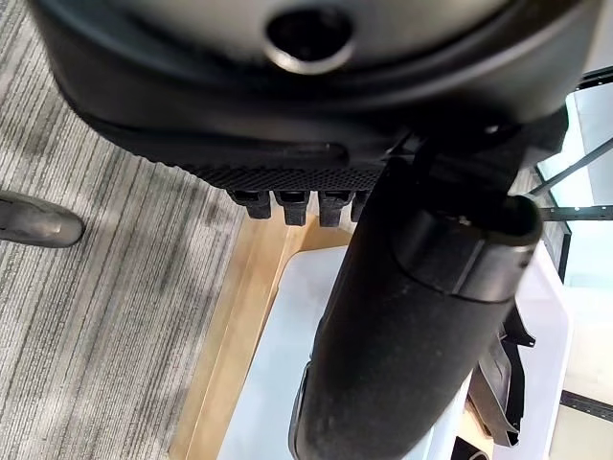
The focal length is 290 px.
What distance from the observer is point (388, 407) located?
7.0cm

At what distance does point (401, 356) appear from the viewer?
65 millimetres

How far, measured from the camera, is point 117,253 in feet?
1.452

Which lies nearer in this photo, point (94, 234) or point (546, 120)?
point (546, 120)

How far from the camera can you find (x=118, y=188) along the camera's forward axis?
17.22 inches

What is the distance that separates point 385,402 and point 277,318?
32.9 cm

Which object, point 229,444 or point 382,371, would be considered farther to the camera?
point 229,444

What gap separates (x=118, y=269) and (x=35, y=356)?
15.4cm

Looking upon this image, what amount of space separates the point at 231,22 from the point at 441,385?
0.265 ft

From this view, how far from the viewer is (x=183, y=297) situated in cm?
50.0

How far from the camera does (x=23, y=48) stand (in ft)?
1.197

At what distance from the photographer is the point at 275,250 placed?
462 millimetres

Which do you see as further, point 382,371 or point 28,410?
point 28,410

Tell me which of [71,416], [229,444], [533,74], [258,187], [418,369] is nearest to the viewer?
[533,74]

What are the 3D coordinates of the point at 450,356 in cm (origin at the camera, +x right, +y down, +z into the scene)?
(2.9, 2.6, 6.4)

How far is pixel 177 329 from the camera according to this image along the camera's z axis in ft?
1.636

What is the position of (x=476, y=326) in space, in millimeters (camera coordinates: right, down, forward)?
(34, 18, 61)

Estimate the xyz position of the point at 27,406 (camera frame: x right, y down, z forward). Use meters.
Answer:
(-0.414, 0.233, 0.393)

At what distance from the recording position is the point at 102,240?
0.431 meters

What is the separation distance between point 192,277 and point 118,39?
1.680ft

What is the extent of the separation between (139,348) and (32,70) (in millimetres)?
426

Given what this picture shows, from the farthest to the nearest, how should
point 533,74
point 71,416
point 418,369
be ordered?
point 71,416, point 418,369, point 533,74

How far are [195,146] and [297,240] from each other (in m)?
0.392
